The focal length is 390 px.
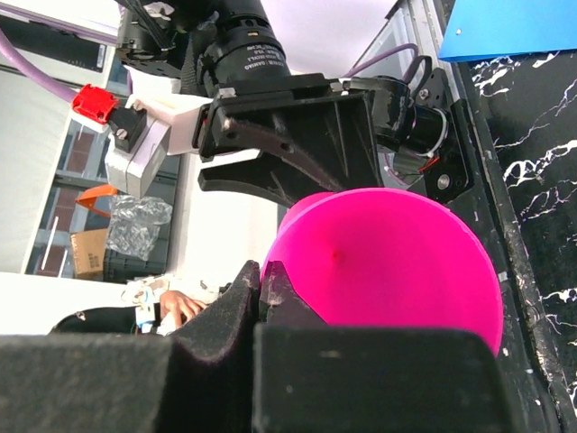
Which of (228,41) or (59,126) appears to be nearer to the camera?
(228,41)

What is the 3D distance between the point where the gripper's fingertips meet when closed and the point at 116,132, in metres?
0.125

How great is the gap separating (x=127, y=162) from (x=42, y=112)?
3194 mm

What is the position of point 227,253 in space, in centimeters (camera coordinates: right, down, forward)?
(-37.6, 22.5, 240.6)

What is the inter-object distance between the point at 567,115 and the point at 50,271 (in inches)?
110.79

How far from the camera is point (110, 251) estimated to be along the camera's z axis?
219.7 centimetres

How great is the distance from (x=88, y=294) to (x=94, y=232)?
0.391m

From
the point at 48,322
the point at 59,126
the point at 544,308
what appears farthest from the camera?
the point at 59,126

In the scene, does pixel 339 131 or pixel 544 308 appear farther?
pixel 544 308

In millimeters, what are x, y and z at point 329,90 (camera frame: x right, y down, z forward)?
(27, -82, 257)

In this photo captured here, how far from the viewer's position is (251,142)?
22.7cm

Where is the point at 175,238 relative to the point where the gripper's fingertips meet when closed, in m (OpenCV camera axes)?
(-0.670, 0.114, 2.187)

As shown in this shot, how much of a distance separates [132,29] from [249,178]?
0.474ft

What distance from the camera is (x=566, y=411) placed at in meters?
0.332

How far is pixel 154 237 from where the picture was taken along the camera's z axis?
7.355ft

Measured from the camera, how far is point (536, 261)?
0.379 meters

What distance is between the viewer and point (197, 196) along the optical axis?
2.512 meters

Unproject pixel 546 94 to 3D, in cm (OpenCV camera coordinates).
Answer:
(26.3, -12.4, 39.8)

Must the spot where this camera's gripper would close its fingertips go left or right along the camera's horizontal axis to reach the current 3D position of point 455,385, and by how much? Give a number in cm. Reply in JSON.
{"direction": "right", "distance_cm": 2.3}

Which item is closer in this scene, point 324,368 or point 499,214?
point 324,368

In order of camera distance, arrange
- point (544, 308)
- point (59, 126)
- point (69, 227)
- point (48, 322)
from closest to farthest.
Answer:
point (544, 308) < point (48, 322) < point (69, 227) < point (59, 126)

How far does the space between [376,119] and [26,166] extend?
9.506ft

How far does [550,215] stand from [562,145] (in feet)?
0.221

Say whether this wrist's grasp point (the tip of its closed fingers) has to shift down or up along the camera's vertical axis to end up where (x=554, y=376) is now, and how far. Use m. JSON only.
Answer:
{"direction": "down", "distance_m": 0.123}

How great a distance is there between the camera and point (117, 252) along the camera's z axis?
2202 mm

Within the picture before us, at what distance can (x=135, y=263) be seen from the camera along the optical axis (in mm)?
2231

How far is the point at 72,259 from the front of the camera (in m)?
2.362
